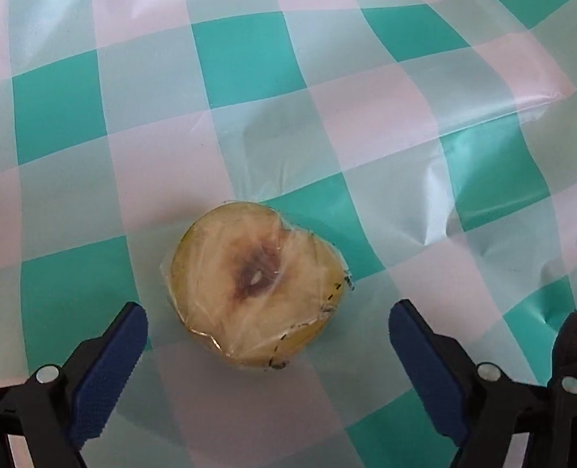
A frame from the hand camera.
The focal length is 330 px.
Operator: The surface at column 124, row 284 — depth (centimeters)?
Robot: 12.8 cm.
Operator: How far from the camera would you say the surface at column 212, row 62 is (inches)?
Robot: 6.4 in.
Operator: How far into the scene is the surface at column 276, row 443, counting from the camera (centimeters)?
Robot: 10.5 cm.
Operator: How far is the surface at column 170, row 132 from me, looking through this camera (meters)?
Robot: 0.159 m.
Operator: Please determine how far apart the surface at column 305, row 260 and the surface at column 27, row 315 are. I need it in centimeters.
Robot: 12.3 cm.
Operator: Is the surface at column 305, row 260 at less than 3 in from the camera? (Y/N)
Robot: N.
